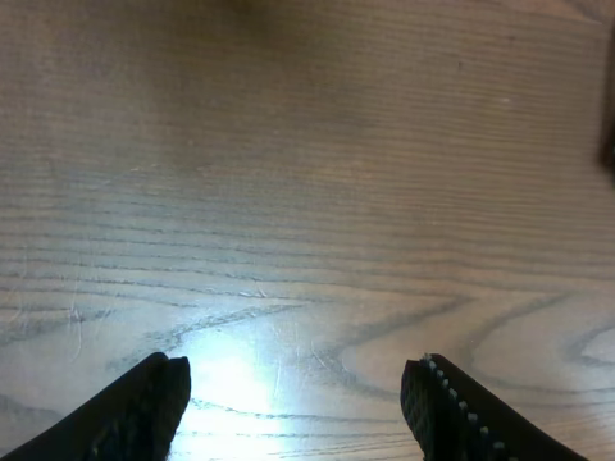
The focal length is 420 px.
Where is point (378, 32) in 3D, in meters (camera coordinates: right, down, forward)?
(0.039, -0.109, 0.229)

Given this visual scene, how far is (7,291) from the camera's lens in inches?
7.99

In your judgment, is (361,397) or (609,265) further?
(609,265)

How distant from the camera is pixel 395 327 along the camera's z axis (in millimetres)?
267

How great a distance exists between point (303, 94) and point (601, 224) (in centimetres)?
23.3

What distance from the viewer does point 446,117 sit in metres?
0.250

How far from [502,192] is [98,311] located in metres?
0.252

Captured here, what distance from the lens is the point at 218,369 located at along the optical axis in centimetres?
24.0

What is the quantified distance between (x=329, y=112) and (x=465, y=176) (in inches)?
3.79

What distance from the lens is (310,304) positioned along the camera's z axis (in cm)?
24.8

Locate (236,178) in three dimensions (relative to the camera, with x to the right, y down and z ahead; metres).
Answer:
(-0.038, -0.028, 0.223)

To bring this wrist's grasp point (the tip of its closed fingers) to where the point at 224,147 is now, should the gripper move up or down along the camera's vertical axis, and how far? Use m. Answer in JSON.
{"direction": "up", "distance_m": 0.077}

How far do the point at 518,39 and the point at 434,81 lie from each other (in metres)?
0.061

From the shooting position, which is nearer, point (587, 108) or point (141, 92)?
point (141, 92)

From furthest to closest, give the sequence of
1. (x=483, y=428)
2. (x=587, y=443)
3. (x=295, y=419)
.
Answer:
1. (x=587, y=443)
2. (x=295, y=419)
3. (x=483, y=428)

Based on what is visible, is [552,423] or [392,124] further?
[552,423]

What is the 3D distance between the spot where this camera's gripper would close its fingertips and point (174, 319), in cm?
15.1

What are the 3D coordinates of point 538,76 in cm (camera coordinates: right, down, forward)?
(14.4, -9.6, 26.1)

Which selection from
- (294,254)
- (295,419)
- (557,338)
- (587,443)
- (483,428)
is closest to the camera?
(483,428)

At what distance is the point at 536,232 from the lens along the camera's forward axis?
0.283 meters

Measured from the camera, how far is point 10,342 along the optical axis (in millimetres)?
208

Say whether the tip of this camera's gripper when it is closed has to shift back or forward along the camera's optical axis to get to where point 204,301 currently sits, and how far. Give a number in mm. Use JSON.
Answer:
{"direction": "forward", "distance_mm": 136}

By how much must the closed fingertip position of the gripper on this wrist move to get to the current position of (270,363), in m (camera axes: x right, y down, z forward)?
(-0.019, 0.045, 0.153)

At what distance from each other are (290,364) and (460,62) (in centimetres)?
20.6

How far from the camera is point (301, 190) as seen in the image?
234mm

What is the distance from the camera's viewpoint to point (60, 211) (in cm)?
20.3

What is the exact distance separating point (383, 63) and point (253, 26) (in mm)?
75
